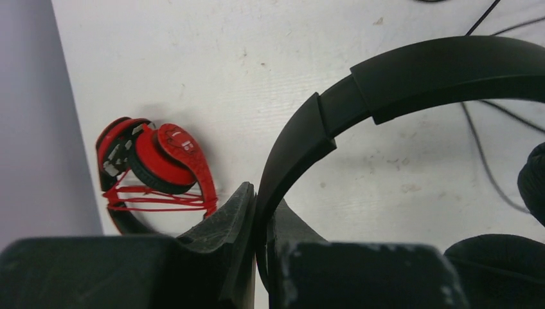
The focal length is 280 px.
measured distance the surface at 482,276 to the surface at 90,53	514 millimeters.
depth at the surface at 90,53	411 millimeters.
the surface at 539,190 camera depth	103 millimeters.
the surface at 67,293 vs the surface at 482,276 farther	The surface at 482,276.
